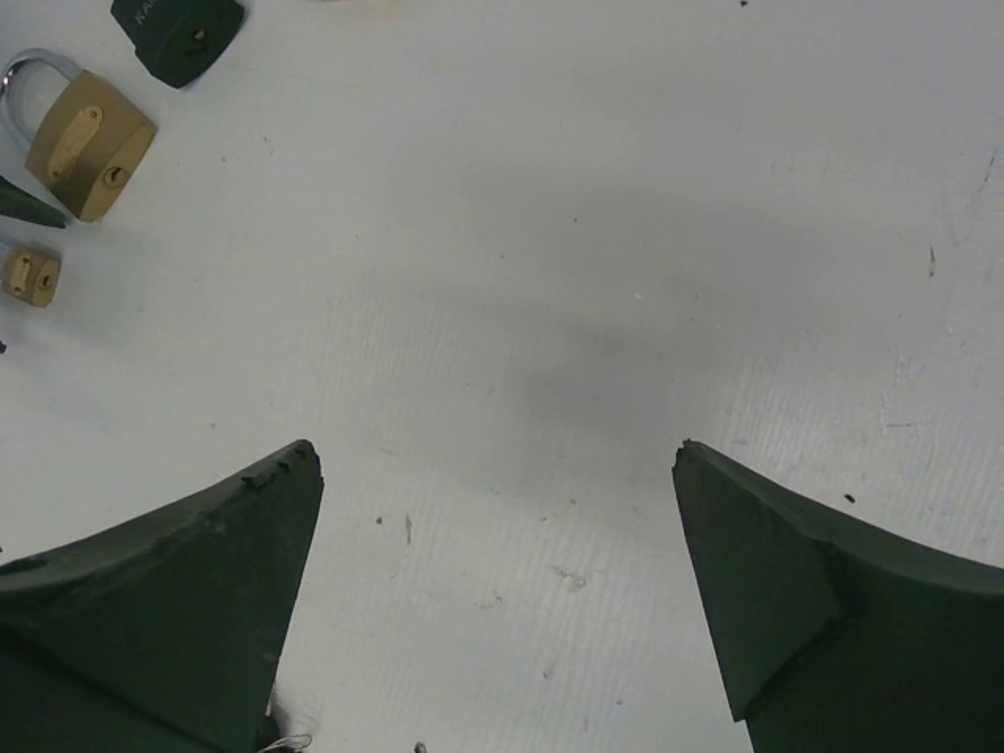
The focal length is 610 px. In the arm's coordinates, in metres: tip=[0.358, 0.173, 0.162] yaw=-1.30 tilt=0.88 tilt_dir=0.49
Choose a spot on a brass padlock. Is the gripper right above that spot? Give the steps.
Brass padlock: at (29, 281)
Spot straight below the gripper: (576, 410)
Gap right in the image ≈ -0.314 m
Gap up in the image ≈ 0.068 m
Image right, in the arm's axes = (cos(yaw), sin(yaw)) = (cos(-1.30), sin(-1.30)) = (0.267, -0.964)
Image up, in the arm's axes = (-sin(yaw), cos(yaw)) = (0.964, 0.267)
Move = gap right * image right + gap up * image up = -0.314 * (0.267, -0.964) + 0.068 * (0.964, 0.267) = (-0.018, 0.321) m
Goal = tip + move = (0.358, 0.173) + (-0.018, 0.321) = (0.340, 0.494) m
Distance to move = sqrt((-0.018)^2 + 0.321^2) = 0.322 m
Lined up (within 0.02 m)? 0.322 >= 0.02, so no
